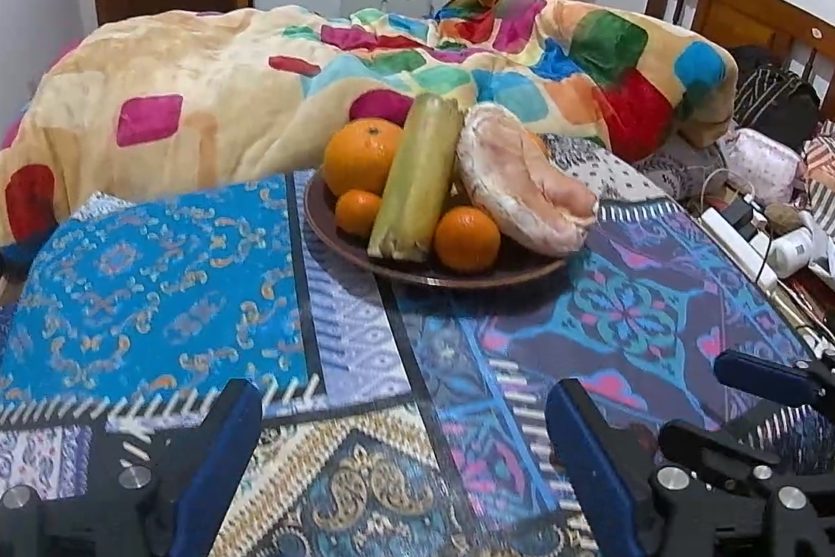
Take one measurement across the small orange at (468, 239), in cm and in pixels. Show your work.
Real span ≈ 3.6 cm
Opposite edges: (434, 231), (499, 248)
Span in pixels = √((499 − 434)² + (248 − 231)²) = 67 px
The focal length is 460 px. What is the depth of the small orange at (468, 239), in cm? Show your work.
Depth = focal length × real span / span in pixels = 460 × 3.6 / 67 = 24.7 cm
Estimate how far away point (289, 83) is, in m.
0.568
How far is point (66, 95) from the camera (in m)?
0.502
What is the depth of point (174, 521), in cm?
6.2
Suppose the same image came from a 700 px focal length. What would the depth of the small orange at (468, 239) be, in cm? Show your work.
Depth = focal length × real span / span in pixels = 700 × 3.6 / 67 = 37.6 cm
